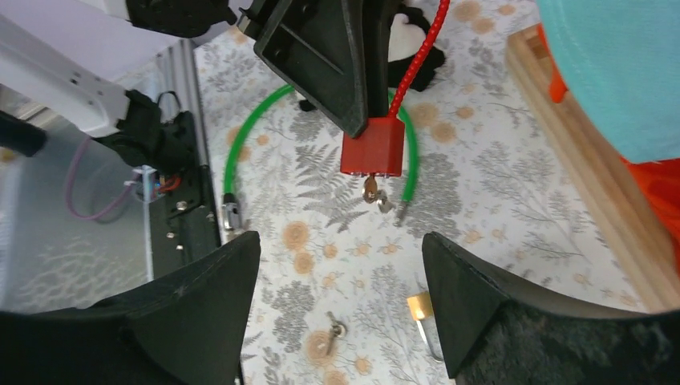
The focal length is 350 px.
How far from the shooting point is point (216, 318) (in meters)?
0.10

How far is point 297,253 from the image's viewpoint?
0.46 m

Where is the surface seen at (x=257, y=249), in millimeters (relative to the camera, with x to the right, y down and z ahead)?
(-37, 22, 147)

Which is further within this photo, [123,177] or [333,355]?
[123,177]

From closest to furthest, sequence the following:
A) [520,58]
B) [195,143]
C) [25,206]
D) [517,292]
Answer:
[517,292]
[520,58]
[195,143]
[25,206]

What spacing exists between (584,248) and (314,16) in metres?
0.35

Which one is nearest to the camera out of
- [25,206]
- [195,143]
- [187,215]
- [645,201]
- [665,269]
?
[665,269]

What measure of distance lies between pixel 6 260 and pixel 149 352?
2.809 feet

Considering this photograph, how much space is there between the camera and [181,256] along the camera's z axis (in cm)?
52.1

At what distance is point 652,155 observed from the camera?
0.18 metres

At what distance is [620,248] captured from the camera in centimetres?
32.7

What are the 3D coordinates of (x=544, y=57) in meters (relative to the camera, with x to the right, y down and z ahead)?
(0.252, -0.175, 0.431)

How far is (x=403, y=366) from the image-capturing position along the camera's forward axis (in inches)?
14.68

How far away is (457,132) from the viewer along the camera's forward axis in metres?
0.45

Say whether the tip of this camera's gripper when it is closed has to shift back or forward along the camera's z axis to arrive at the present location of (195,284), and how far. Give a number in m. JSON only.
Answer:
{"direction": "back", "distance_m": 0.062}

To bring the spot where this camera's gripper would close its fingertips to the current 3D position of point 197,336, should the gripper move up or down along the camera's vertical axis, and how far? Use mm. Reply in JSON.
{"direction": "down", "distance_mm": 17}

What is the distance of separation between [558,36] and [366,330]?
33.8 centimetres

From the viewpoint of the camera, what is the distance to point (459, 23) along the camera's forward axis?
19.83 inches

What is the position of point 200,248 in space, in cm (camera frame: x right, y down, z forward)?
(-21.2, 7.7, 51.6)

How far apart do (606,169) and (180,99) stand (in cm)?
66.6

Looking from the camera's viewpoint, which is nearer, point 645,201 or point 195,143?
point 645,201

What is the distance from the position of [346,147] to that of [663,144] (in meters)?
0.16

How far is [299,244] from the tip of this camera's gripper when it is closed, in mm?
325

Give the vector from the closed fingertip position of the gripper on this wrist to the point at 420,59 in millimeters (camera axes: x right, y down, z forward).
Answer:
(44, -95, 44)

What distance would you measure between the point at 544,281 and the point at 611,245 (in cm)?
7.2

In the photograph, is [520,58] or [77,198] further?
[77,198]

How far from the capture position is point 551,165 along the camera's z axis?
39.4 centimetres
